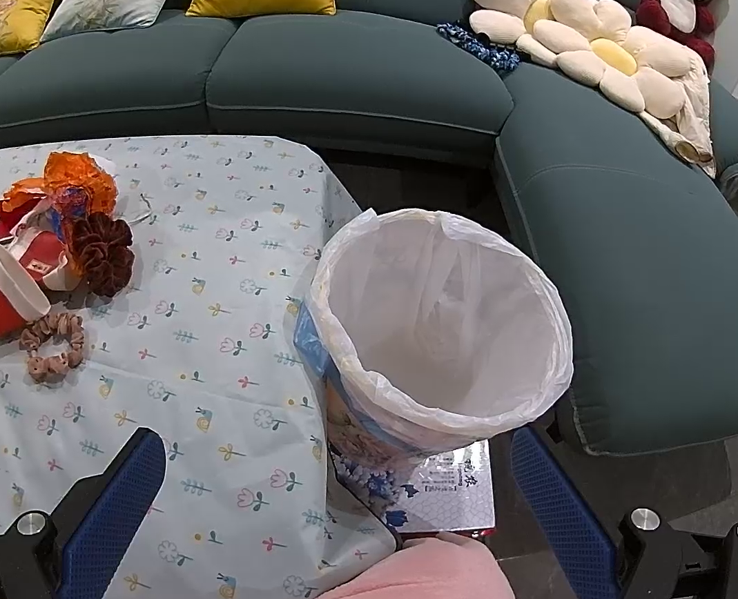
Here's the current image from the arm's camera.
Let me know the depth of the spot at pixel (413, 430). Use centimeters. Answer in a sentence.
The spot at pixel (413, 430) is at a depth of 34.8 centimeters.

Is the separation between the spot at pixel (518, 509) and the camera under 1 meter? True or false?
true

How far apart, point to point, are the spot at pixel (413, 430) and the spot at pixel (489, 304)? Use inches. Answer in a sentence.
The vector from the spot at pixel (413, 430) to the spot at pixel (489, 304) has a length of 8.5 inches.

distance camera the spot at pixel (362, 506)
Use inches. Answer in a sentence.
The spot at pixel (362, 506) lies at roughly 15.4 inches from the camera.

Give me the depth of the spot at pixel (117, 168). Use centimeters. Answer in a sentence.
The spot at pixel (117, 168) has a depth from the camera of 48.6 centimeters.

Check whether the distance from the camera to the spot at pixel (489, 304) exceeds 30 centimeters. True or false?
true

